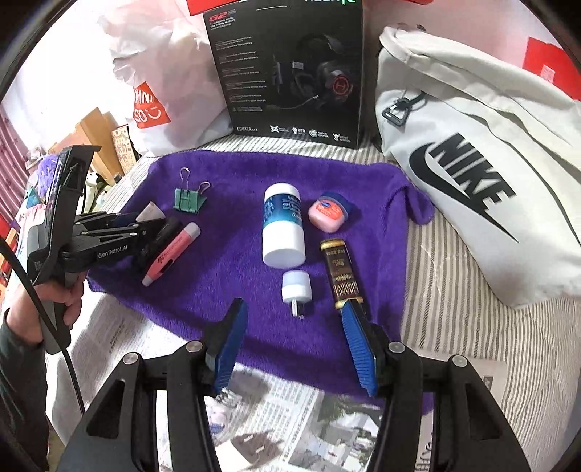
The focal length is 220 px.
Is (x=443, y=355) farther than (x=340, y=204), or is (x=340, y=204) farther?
(x=340, y=204)

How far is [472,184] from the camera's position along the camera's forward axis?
14.9cm

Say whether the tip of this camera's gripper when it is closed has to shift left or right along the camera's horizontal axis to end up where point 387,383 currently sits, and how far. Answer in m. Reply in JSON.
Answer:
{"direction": "right", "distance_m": 0.031}

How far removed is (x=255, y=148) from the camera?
1.050 ft

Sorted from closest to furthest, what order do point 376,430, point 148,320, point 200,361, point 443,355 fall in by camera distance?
1. point 200,361
2. point 376,430
3. point 443,355
4. point 148,320

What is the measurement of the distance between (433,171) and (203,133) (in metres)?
0.346

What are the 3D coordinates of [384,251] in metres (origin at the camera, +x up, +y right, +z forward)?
(-0.004, 0.076, 0.181)

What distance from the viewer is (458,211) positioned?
17.8 cm

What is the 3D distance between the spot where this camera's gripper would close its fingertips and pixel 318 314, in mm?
53

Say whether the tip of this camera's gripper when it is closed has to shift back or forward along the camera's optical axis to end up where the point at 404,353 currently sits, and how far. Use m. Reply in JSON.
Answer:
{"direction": "back", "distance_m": 0.059}

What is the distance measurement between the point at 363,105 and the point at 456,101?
0.124 meters

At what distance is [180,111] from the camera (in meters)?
0.261

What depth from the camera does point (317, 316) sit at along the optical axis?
0.571 feet

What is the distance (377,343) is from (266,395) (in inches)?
4.72

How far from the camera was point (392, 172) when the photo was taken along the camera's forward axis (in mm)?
204

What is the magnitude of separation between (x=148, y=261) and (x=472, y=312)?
0.347 metres

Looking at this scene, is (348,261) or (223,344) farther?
(348,261)

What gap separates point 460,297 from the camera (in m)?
0.170

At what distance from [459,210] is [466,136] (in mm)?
73

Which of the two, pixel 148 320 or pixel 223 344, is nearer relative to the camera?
pixel 223 344

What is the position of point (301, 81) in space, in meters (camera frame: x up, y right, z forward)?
(0.213, 0.008, 0.231)

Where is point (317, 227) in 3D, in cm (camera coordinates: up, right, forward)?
(1.9, 2.2, 21.7)

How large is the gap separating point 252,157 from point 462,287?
0.896 ft

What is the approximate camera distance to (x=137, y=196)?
0.247 meters

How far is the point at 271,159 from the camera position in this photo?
24.4 cm

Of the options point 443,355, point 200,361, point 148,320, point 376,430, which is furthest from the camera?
point 148,320

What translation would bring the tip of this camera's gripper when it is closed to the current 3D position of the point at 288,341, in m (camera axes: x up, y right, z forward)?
(-0.038, -0.006, 0.037)
